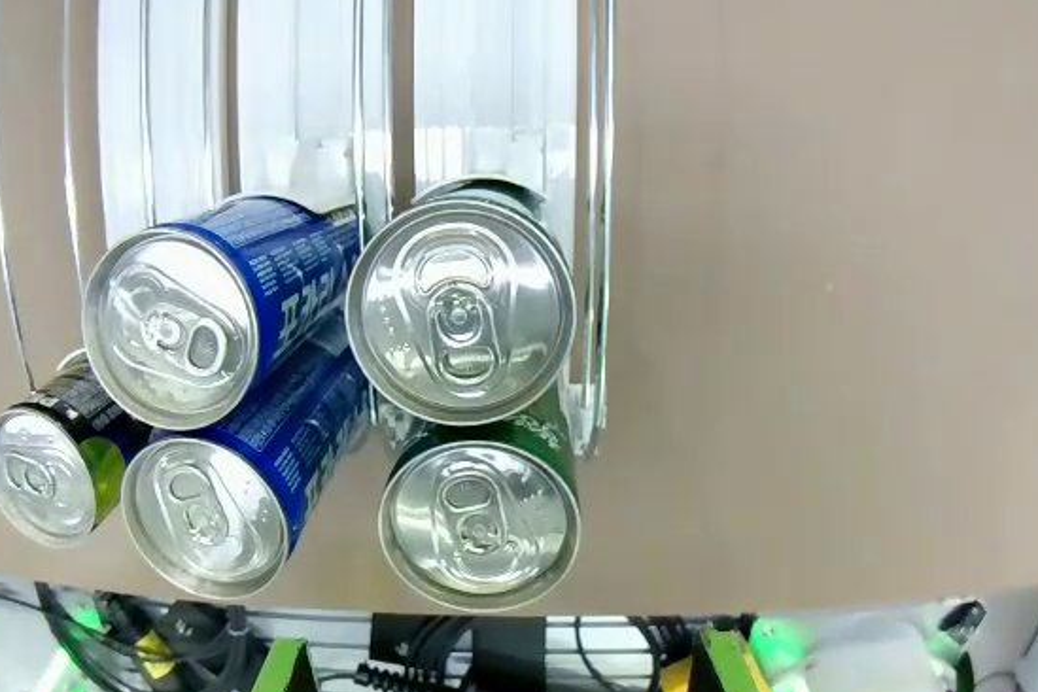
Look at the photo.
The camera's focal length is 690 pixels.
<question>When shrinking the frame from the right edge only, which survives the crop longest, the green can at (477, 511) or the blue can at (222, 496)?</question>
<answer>the blue can</answer>
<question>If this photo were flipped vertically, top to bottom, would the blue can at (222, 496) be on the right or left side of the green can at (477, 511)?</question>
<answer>left</answer>
